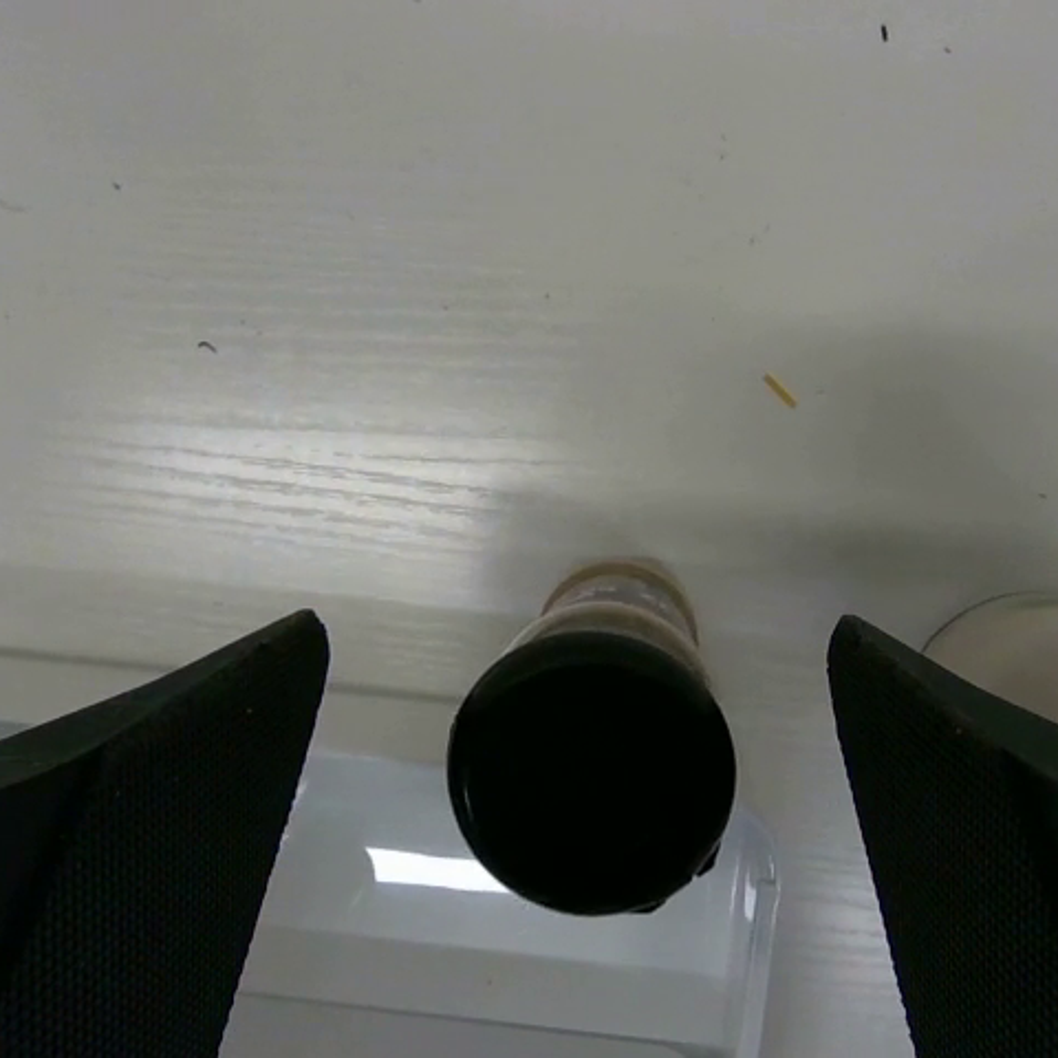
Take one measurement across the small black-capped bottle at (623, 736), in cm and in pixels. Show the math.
Actual size ≈ 3.9 cm
Edge pixels: (451, 792), (717, 707)
Apparent size = √((717 − 451)² + (792 − 707)²) = 279 px
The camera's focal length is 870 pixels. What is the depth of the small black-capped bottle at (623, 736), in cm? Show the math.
Depth = focal length × actual size / apparent size = 870 × 3.9 / 279 = 12.2 cm
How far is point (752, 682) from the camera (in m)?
0.22
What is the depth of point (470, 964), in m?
0.23
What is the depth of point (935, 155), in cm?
21.1
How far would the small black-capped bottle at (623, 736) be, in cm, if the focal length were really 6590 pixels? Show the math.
Depth = focal length × actual size / apparent size = 6590 × 3.9 / 279 = 92.1 cm
